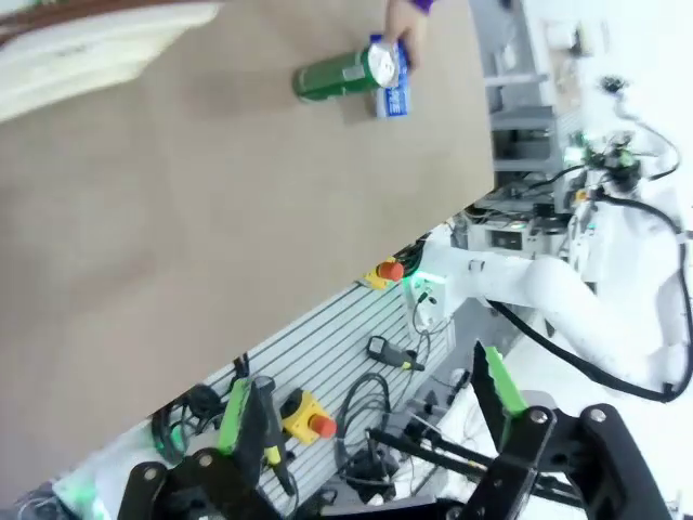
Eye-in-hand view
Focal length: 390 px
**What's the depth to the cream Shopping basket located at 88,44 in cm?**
Looking through the camera, the cream Shopping basket located at 88,44 is about 17.3 cm away.

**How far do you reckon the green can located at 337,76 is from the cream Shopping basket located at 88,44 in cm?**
Measured point to point, the green can located at 337,76 and the cream Shopping basket located at 88,44 are 28.9 cm apart.

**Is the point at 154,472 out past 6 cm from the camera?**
Yes

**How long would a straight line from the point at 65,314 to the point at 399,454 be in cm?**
The point at 399,454 lies at a distance from the point at 65,314 of about 82.9 cm.

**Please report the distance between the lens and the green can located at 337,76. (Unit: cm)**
From the viewpoint of this photo, the green can located at 337,76 is 41.0 cm away.

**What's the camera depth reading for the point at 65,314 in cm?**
From the viewpoint of this photo, the point at 65,314 is 30.2 cm away.

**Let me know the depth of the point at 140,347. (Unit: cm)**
The estimated depth of the point at 140,347 from the camera is 36.3 cm.

